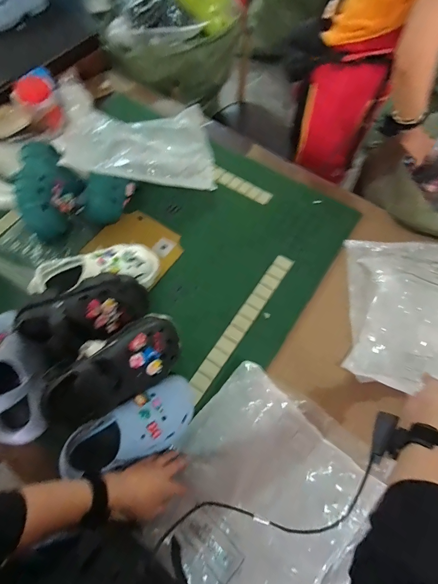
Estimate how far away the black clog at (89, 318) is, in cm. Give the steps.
Edge pixels: (33, 343), (133, 278)
Real span ~ 23.4 cm
Span in the image = sqrt((133 - 33)**2 + (343 - 278)**2) = 119 px
Focal length ~ 320 px
Distance from the camera = focal length * real span / span in the image = 320 * 23.4 / 119 = 62.9 cm
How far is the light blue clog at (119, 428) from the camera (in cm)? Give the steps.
Edge pixels: (60, 476), (195, 398)
Real span ~ 27.6 cm
Span in the image = sqrt((195 - 60)**2 + (476 - 398)**2) = 156 px
Distance from the camera = focal length * real span / span in the image = 320 * 27.6 / 156 = 56.6 cm
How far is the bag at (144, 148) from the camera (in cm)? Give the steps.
Edge pixels: (55, 148), (209, 142)
Real span ~ 41.2 cm
Span in the image = sqrt((209 - 55)**2 + (148 - 142)**2) = 154 px
Distance from the camera = focal length * real span / span in the image = 320 * 41.2 / 154 = 85.6 cm
